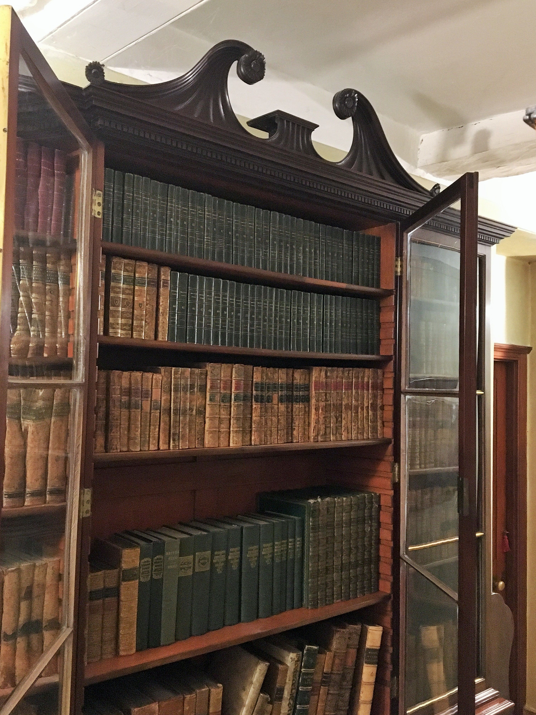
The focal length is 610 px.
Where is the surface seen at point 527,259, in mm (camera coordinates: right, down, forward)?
(1653, -627, 3922)

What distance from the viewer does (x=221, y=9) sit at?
6.51ft

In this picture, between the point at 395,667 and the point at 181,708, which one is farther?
the point at 395,667

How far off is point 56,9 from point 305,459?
1777 mm

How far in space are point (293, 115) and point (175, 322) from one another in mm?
790

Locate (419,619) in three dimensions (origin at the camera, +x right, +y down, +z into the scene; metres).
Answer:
(0.55, 0.96, 2.24)

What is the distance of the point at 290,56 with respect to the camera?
90.2 inches

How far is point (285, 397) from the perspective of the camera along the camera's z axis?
2084 millimetres

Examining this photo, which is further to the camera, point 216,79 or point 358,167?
point 358,167

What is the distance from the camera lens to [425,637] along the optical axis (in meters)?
2.23

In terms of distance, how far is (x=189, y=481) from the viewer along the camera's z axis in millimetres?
2150

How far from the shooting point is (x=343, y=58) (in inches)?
90.4

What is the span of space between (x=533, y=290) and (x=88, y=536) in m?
3.40

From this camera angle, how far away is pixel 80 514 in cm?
150

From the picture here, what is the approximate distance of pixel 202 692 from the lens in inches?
71.5

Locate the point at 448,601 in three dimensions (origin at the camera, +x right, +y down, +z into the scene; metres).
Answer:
(0.59, 0.80, 2.01)

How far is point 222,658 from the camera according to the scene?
208 centimetres

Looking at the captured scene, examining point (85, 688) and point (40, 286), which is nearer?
point (40, 286)

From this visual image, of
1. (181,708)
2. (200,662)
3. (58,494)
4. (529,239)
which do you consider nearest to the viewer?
(58,494)

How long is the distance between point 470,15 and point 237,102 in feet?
2.77

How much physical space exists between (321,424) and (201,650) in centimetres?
81

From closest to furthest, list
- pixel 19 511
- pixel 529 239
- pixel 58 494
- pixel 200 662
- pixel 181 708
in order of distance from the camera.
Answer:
pixel 19 511 → pixel 58 494 → pixel 181 708 → pixel 200 662 → pixel 529 239

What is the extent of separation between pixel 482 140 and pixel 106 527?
2.24 m
